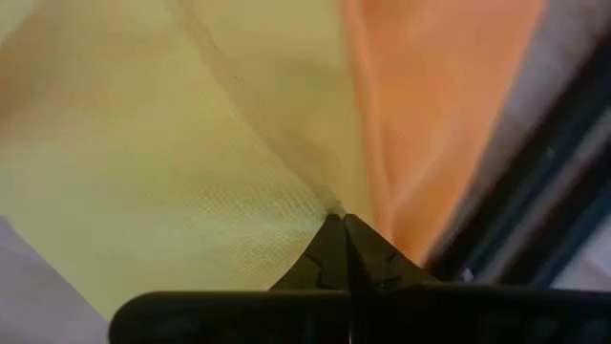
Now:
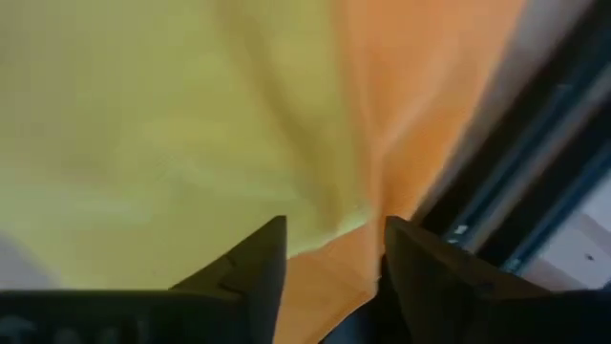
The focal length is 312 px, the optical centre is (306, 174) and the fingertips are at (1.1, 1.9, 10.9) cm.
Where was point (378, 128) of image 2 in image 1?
[392, 189]
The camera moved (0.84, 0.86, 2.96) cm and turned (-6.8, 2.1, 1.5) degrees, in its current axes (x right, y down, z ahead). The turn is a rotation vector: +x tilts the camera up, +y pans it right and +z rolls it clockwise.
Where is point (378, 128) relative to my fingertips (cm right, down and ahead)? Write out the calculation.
Match in image 1: (392, 189)
Lens distortion: small
Corrected for the turn = (392, 189) rotated by (6.8, -2.1, -1.5) degrees = (380, 150)
Shift in y = 150 - 128 = 22 px
Pixels from centre = 150 - 174 = -24 px
Depth = (focal length × move down - pixels from centre × move ahead) / shift = (312 × 0.86 - (-24) × 2.96) / 22 = (268.32 - (-71.04)) / 22 = 339.36 / 22 = 15.4 cm
Right of the camera = (x - centre x) × depth / focal length = (378 - 306) × 15.4 / 312 = 3.6 cm
Down from the camera = (y - centre y) × depth / focal length = (128 - 174) × 15.4 / 312 = -2.3 cm
From the fingertips = (right, down, depth) - fingertips = (3.6, -2.3, 15.4) - (1.1, 1.9, 10.9) = (2.5, -4.2, 4.5) cm
Would closing now pinch that exact spot? no
